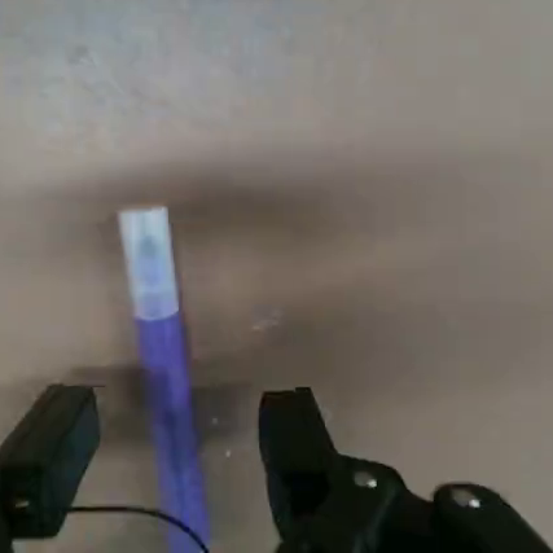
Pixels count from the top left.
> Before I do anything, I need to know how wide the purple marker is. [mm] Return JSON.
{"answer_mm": 15}
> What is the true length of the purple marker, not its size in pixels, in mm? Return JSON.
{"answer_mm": 116}
